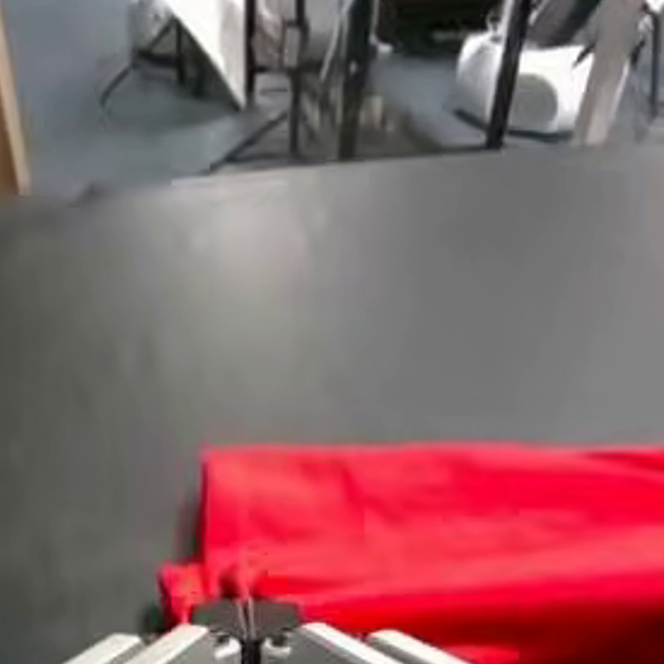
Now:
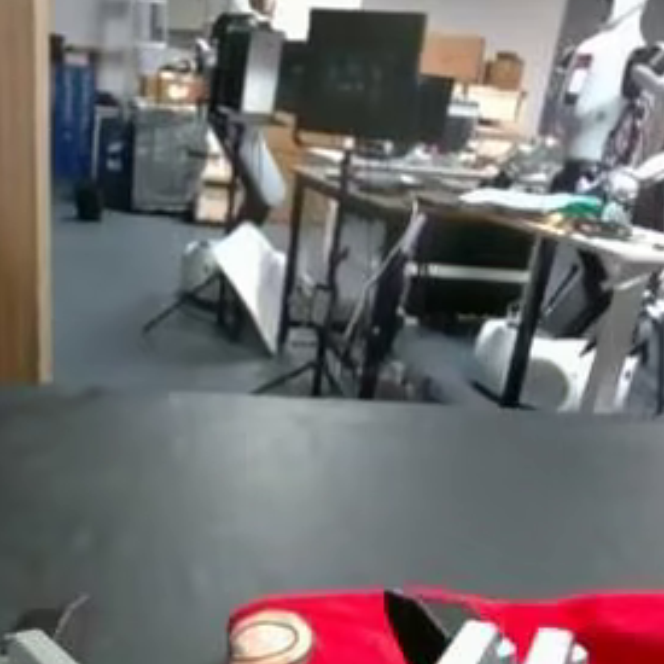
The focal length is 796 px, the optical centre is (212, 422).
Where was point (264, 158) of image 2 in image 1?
out of view
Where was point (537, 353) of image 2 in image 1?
[524, 70]
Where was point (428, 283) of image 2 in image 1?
[399, 1]
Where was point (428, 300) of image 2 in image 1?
[401, 21]
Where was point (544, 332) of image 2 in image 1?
[531, 43]
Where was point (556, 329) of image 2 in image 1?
[544, 37]
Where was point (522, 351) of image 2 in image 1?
[509, 70]
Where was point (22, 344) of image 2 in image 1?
out of view
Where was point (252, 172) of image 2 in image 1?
out of view
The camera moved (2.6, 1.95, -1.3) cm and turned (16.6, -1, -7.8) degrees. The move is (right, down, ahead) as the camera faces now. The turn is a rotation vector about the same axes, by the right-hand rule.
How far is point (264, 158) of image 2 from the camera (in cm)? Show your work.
In image 1: out of view, so can't triangulate
Estimated depth ≈ 371.4 cm
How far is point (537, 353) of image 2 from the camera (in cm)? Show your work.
In image 1: (524, 70)
Lens distortion: small
Without the rotation = (524, 70) rotated by (-16.6, 1, 7.8) degrees = (544, 361)
Parallax in y = 361 − 353 = 8 px, too small to triangulate
Estimated depth ≈ 275.9 cm
